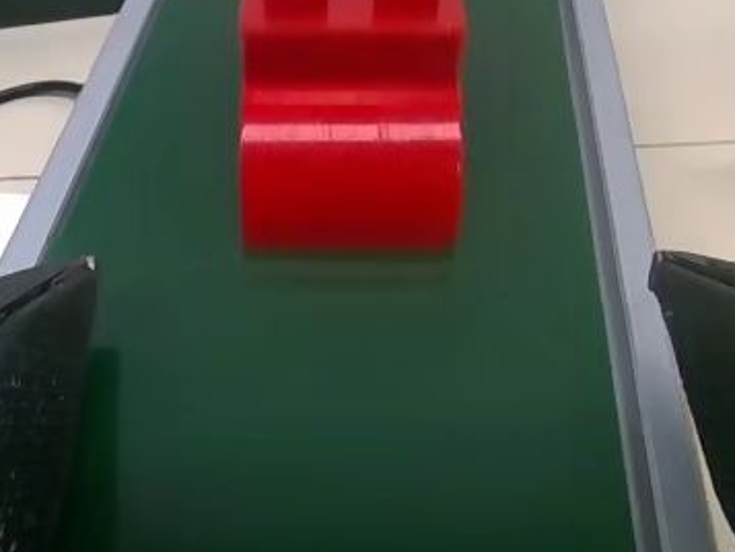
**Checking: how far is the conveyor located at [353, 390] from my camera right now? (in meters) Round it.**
Maybe 0.11 meters.

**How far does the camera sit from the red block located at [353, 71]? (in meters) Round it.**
Its depth is about 0.12 meters.

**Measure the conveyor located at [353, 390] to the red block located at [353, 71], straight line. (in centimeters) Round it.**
Around 5 centimeters.

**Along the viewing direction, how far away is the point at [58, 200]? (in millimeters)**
I'd say 132 millimeters.

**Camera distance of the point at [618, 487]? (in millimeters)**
It's 103 millimeters away.

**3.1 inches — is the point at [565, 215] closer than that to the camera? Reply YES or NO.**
NO

